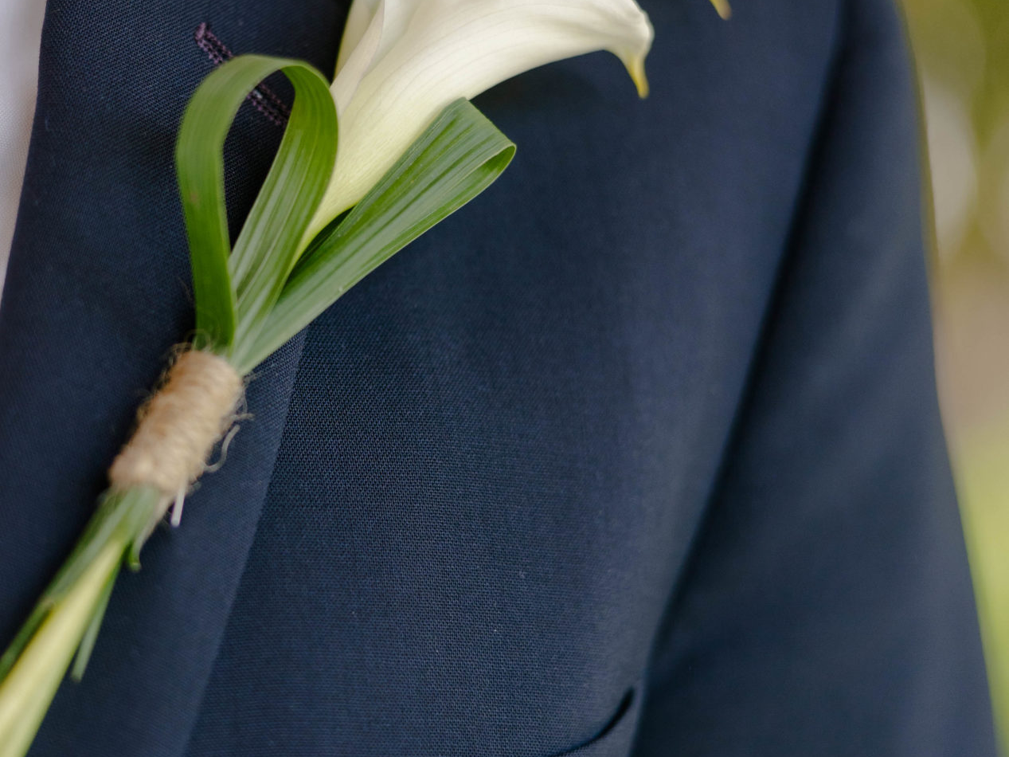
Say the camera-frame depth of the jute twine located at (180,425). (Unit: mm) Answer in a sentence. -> The distance from the camera to the jute twine located at (180,425) is 351 mm.
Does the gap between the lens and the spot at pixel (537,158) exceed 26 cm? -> yes
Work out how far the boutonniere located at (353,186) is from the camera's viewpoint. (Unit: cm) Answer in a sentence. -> In this image, the depth of the boutonniere located at (353,186) is roughly 37.5 cm.
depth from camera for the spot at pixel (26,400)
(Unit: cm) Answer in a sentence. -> The distance from the camera to the spot at pixel (26,400) is 37.1 cm.
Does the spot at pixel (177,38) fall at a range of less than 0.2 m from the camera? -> no
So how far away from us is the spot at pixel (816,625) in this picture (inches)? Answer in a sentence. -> The spot at pixel (816,625) lies at roughly 18.9 in from the camera.
